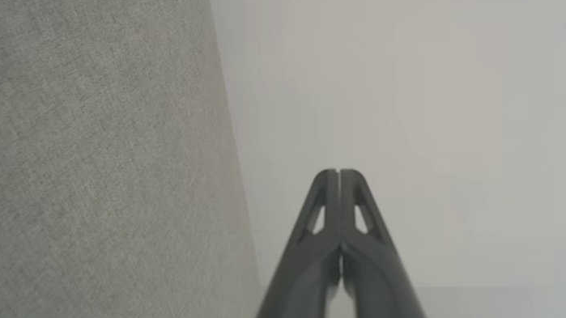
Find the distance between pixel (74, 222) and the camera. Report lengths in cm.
It's about 21.0 cm away.
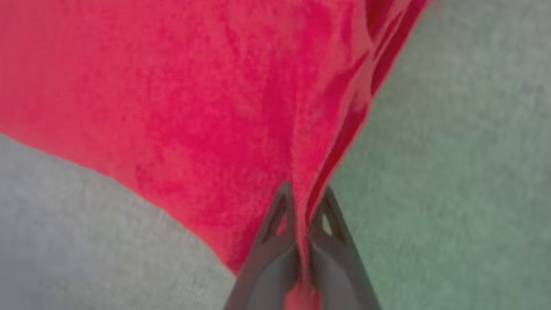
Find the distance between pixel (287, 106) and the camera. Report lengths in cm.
It's about 10.7 cm away.
